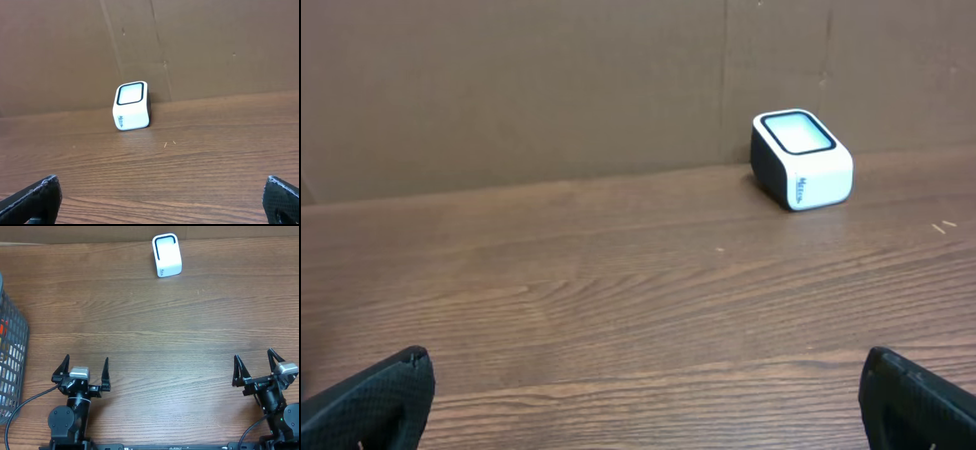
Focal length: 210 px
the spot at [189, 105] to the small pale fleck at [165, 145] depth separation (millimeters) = 146
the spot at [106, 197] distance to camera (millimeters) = 358
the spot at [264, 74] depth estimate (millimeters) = 549
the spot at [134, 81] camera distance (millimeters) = 668
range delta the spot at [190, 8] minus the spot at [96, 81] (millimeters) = -183
